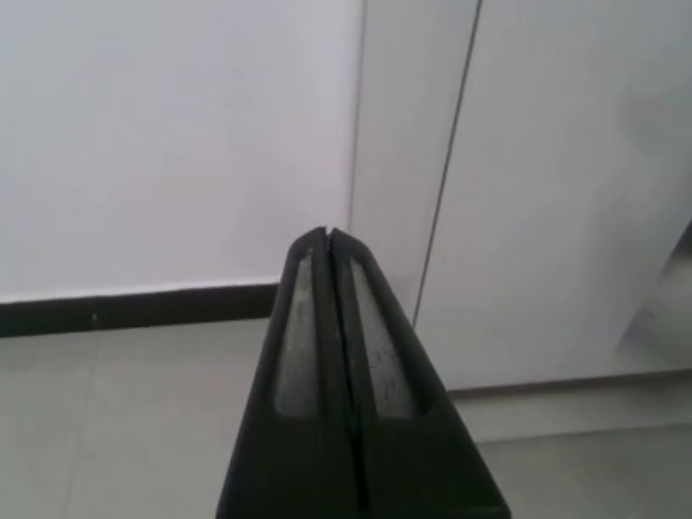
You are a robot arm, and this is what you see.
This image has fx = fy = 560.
(1) Which is closer to the camera if you compare the surface at (33, 397) and the cabinet at (557, 163)?
Solution: cabinet at (557, 163)
(2) Which is the far one, the surface at (209, 440) or the surface at (618, 160)?
Solution: surface at (209, 440)
(3) Work out how far the surface at (5, 462) is from the camera's viewpoint. (in inches)
Solution: 21.2
(4) Find the distance between the surface at (33, 397) and the surface at (44, 297). (in inches)
Solution: 4.5
(5) Camera distance of the surface at (423, 155), in inches?
Solution: 15.0
(6) In this picture, how far from the camera is the surface at (523, 463), in inches?
Solution: 24.4
(7) How far into the scene is the surface at (44, 297), counting from the camera, in inches?
Solution: 24.1
